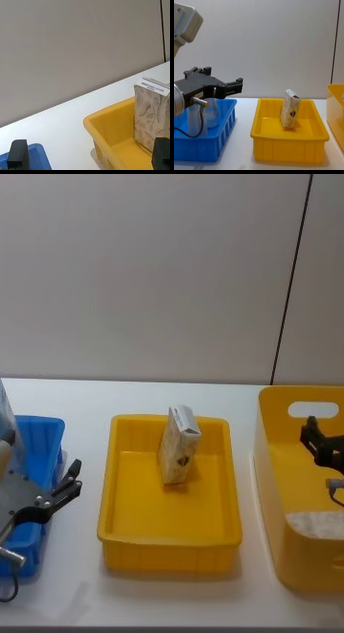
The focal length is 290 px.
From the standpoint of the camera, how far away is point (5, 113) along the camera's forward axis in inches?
22.73

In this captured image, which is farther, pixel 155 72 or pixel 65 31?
pixel 155 72

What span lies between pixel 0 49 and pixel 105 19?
225 millimetres

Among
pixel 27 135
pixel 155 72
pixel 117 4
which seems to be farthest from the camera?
pixel 155 72

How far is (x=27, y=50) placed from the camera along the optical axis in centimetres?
55.7

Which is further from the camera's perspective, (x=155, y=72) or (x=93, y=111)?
(x=155, y=72)

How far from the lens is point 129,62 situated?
0.69m

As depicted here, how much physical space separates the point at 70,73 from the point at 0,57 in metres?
0.15

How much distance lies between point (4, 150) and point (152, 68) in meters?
0.40

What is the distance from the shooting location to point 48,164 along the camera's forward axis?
368 mm

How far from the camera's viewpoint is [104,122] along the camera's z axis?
1.456 ft

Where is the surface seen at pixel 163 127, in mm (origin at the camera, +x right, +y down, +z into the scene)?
(106, 58, 390)

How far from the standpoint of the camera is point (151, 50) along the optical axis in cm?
70.3

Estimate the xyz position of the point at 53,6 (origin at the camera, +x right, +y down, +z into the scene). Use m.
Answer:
(-0.059, -0.145, 0.552)

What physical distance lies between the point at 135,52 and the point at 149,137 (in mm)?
299

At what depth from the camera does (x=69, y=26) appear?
0.58m

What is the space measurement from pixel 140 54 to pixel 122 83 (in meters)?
0.08

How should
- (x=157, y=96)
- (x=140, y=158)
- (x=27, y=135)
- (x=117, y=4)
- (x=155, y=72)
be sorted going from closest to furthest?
(x=157, y=96), (x=140, y=158), (x=27, y=135), (x=117, y=4), (x=155, y=72)

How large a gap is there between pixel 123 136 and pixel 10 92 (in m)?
0.24

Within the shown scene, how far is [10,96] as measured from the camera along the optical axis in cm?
57.0

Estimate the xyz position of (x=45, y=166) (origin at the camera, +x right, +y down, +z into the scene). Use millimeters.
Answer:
(-51, 106, 366)

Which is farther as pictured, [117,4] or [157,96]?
[117,4]

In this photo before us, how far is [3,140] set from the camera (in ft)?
1.80
